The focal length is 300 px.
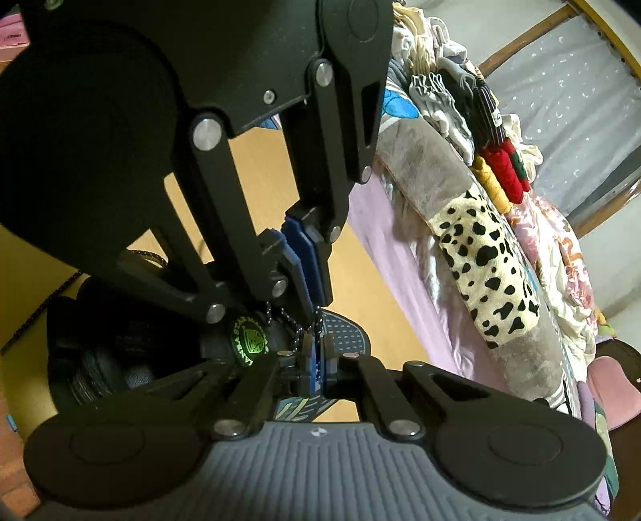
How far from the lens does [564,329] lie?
3.291 ft

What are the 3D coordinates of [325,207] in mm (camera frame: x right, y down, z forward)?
(3, -23, 106)

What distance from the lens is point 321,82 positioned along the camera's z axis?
7.1 centimetres

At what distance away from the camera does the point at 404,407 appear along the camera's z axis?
64mm

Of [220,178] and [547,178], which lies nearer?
[220,178]

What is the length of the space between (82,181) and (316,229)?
8.2 centimetres

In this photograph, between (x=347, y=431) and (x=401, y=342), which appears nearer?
(x=347, y=431)

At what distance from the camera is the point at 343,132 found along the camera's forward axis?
0.310 ft

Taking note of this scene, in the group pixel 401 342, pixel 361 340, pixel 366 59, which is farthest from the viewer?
pixel 401 342

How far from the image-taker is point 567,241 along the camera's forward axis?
115.4cm

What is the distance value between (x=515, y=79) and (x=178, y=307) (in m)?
2.606

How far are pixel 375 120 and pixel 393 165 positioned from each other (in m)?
0.440

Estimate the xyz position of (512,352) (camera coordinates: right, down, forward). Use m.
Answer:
(0.383, 0.158, 0.474)

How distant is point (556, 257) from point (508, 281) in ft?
3.196

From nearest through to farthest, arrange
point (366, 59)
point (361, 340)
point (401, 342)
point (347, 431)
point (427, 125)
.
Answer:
point (347, 431)
point (366, 59)
point (361, 340)
point (401, 342)
point (427, 125)

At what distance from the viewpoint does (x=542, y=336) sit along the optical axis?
453 mm

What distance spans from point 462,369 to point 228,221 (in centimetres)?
60.7

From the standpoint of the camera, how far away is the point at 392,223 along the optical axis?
20.82 inches

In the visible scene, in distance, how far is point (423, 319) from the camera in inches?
20.79

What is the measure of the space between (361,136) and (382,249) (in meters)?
0.448

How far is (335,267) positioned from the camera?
1.345ft

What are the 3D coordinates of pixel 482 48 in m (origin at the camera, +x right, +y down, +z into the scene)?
(1.340, -1.786, 1.609)
